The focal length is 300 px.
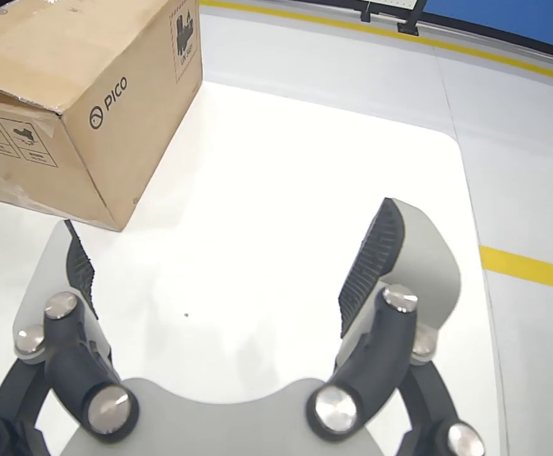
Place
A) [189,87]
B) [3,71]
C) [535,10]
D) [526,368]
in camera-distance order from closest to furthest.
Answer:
[3,71]
[189,87]
[526,368]
[535,10]

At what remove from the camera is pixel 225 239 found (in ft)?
1.109

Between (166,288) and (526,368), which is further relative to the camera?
(526,368)

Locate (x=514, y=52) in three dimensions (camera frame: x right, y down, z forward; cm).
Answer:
(162.6, -117.2, 205.8)

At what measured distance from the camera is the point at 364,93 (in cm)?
160.2

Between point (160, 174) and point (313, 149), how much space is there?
20.8cm

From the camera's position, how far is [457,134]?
1.526 m

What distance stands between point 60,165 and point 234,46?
69.33 inches

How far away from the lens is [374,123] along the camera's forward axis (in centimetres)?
46.4

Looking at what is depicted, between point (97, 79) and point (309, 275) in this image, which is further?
point (309, 275)

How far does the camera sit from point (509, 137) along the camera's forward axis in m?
1.571

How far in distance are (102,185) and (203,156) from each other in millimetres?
153

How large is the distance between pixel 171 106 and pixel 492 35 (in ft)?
8.641

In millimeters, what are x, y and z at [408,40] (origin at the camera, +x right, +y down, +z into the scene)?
(867, -1206, 1959)

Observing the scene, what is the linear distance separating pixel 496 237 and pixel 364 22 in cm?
163.7

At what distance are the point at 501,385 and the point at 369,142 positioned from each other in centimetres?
89.6

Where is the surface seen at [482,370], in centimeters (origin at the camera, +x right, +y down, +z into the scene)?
(18.9, 13.4, 31.5)

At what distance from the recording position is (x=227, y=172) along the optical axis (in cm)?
38.3

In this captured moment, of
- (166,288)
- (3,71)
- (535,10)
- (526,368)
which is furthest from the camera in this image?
(535,10)

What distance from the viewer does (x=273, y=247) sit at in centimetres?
34.4

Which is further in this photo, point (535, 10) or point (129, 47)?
point (535, 10)

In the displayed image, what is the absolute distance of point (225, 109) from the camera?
0.439 m

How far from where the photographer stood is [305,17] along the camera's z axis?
1948mm
